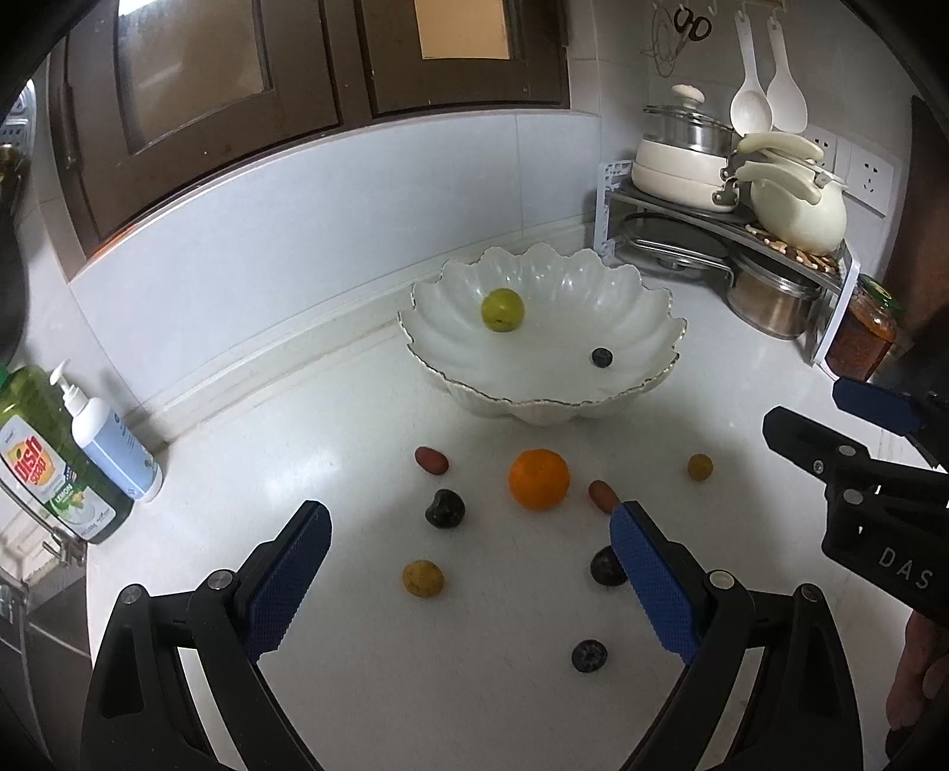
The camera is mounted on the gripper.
If the image were flipped top-to-bottom, would the blueberry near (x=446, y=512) lie to the left or right of the small yellow fruit near (x=700, y=464)? Answer: left
If the small yellow fruit near (x=700, y=464) slid steadily leftward across the picture while the blueberry stayed put, would their side-to-side gap shrink at first? Answer: yes
If the photo were a map with north at the top, would the small yellow fruit near (x=700, y=464) be north of the green fruit near (x=502, y=309)? Answer: no
If you convert top-origin pixel y to y-up coordinates using y' = height - y, which has the smaller y', the blueberry or the green fruit near (x=502, y=309)? Answer: the blueberry
